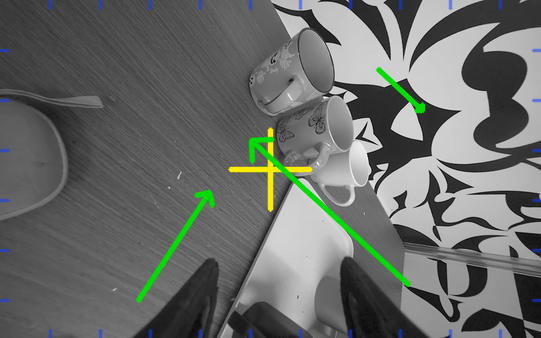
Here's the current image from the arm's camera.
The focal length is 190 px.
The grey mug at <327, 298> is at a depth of 371 millimeters.
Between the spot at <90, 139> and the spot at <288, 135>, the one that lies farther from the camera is the spot at <288, 135>.
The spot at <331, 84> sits 291 millimeters from the camera.
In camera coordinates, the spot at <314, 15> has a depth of 414 millimeters.
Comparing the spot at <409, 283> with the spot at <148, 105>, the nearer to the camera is the spot at <148, 105>.
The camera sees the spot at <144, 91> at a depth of 223 millimeters.
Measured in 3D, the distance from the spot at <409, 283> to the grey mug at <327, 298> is 634 millimeters.
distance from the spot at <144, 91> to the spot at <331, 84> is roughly 252 millimeters
